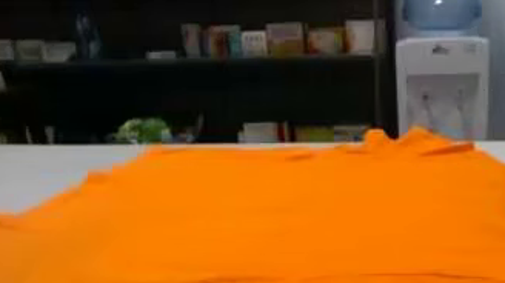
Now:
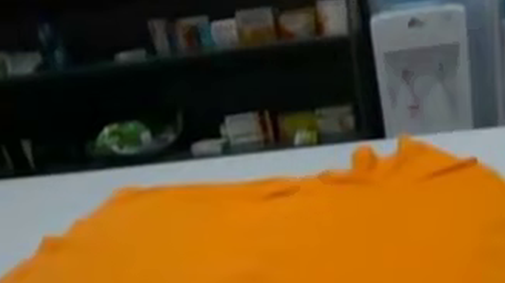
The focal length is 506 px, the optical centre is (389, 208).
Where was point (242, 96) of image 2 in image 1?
[264, 104]
